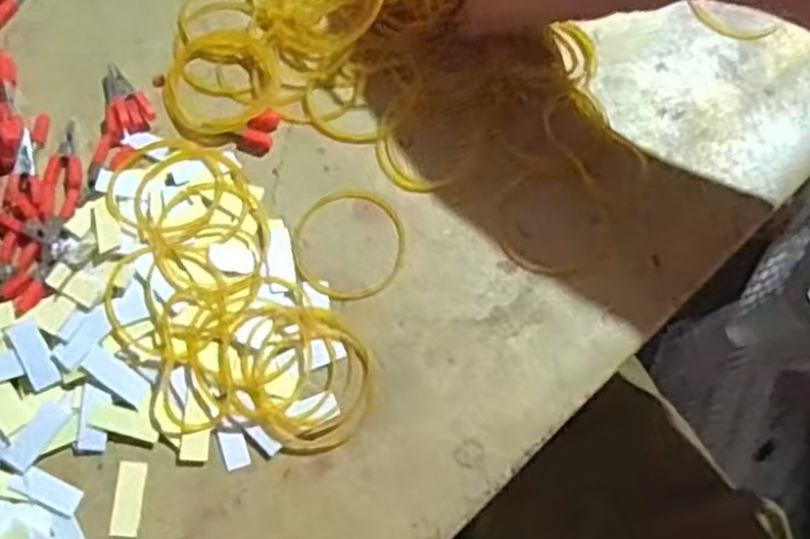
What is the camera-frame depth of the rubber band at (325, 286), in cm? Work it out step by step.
Edge pixels: (349, 189), (349, 304)
True size across the line of sight ≈ 5.0 cm
Apparent size = 304 - 189 = 115 px
Focal length ≈ 790 px
Distance = focal length × true size / apparent size = 790 × 5.0 / 115 = 34.3 cm
